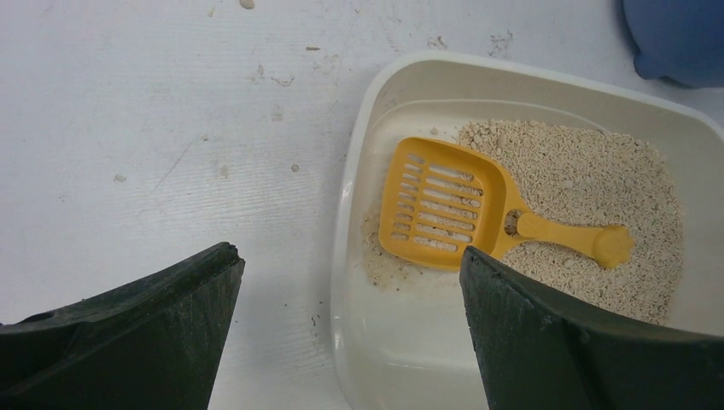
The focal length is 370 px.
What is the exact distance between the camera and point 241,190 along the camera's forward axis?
0.306 m

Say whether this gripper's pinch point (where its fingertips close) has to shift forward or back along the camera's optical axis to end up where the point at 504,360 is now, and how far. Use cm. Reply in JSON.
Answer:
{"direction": "back", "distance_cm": 4.8}

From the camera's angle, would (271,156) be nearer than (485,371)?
No

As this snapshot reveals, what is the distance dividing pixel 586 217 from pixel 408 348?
8.23 inches

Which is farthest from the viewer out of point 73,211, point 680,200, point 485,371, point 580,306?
point 680,200

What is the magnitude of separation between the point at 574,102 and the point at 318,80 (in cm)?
22.6

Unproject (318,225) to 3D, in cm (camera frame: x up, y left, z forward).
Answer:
(-1.3, 3.5, 31.8)

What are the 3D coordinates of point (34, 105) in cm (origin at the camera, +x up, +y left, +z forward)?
(7.9, 24.8, 27.8)

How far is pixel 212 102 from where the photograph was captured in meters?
0.307

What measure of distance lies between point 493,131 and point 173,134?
28.1cm

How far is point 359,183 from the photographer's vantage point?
0.317 metres

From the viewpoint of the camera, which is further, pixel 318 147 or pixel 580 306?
pixel 318 147

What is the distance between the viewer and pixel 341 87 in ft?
1.092

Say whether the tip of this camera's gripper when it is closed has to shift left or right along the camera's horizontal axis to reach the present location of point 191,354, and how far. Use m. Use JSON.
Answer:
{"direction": "left", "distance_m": 0.045}

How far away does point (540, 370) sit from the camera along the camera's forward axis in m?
0.080

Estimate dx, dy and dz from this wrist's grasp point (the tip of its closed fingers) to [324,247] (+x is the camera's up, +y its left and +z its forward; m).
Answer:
(-0.015, 0.026, 0.168)

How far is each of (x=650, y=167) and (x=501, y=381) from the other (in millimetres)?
368

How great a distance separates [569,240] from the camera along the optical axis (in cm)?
32.9

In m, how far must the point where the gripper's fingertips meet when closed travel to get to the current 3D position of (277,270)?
0.173

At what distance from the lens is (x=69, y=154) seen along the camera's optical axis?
28.1cm

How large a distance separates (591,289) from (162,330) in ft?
1.239

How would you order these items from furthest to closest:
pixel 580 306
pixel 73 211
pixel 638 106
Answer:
pixel 638 106
pixel 73 211
pixel 580 306

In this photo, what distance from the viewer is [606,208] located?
35.0 centimetres

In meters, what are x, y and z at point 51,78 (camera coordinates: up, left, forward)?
(0.102, 0.239, 0.283)

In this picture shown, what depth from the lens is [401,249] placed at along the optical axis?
0.311m

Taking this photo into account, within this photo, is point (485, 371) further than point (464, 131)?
No

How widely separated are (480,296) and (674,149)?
1.189 feet
